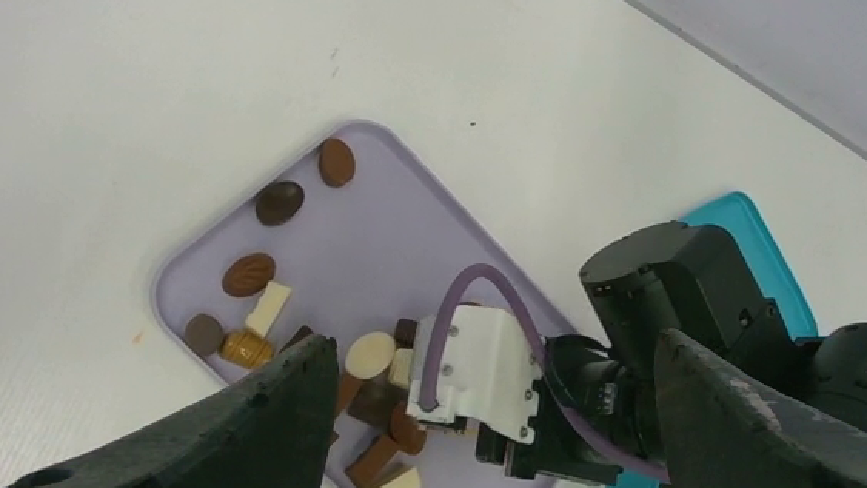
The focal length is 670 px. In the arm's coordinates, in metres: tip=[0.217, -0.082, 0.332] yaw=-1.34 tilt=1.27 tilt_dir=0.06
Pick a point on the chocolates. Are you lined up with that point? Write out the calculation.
Chocolates: at (279, 203)
Where the gripper would land if it went straight down: (248, 445)
Error right in the picture ≈ -0.001 m
Error up in the picture ≈ 0.156 m
Picture right, in the arm's axes = (cos(yaw), sin(yaw)) = (cos(-1.34), sin(-1.34)) = (0.229, -0.973)
Picture up, in the arm's axes = (-sin(yaw), cos(yaw)) = (0.973, 0.229)
Move = error right × picture right + error up × picture up = -0.001 × (0.229, -0.973) + 0.156 × (0.973, 0.229) = (0.152, 0.037) m
New position = tip + move = (0.217, -0.082) + (0.152, 0.037) = (0.369, -0.045) m
Distance to move = √(0.152² + 0.037²) = 0.156 m
Lined up (within 0.02 m)? 0.156 ≥ 0.02, so no
